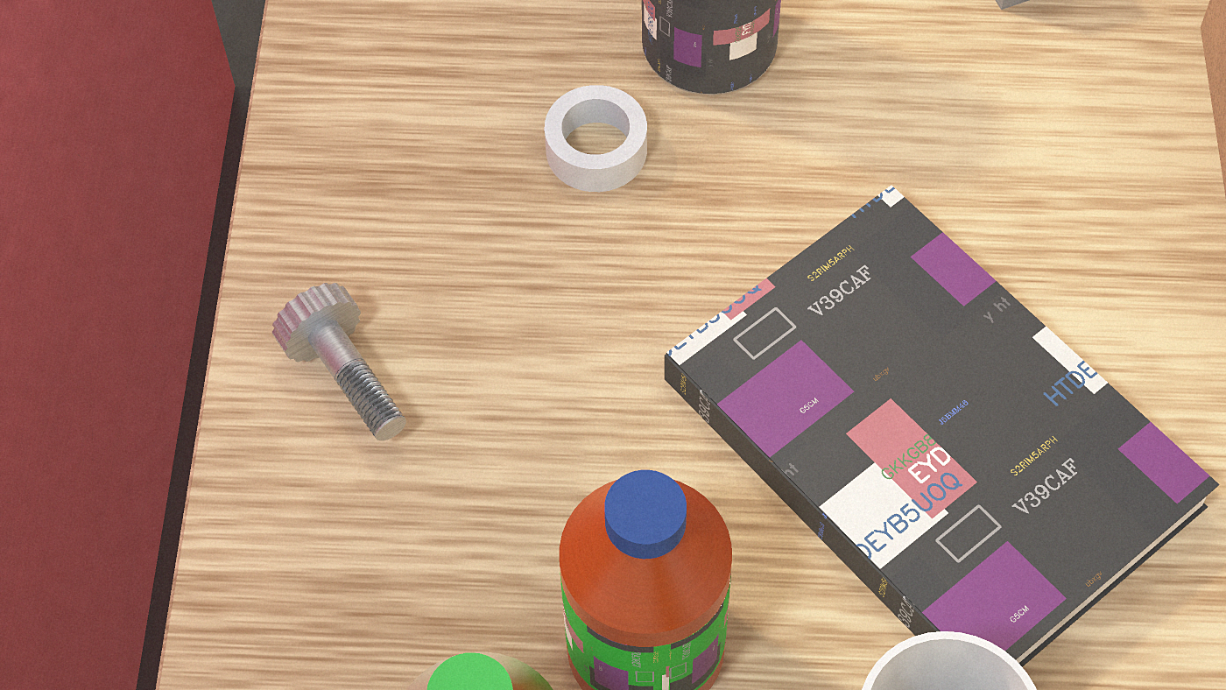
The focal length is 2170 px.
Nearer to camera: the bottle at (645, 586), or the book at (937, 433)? the bottle
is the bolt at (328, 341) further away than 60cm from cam yes
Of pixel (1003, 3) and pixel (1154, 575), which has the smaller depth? pixel (1154, 575)
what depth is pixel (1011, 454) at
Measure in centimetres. roughly 92.2cm
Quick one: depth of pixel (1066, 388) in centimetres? roughly 93.7cm
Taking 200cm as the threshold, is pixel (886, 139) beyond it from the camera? no
